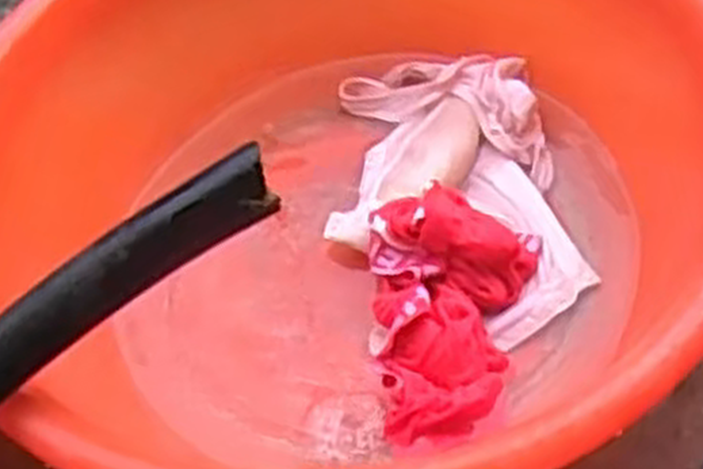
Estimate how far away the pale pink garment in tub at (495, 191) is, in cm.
83.2
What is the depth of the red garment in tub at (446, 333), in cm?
73.0
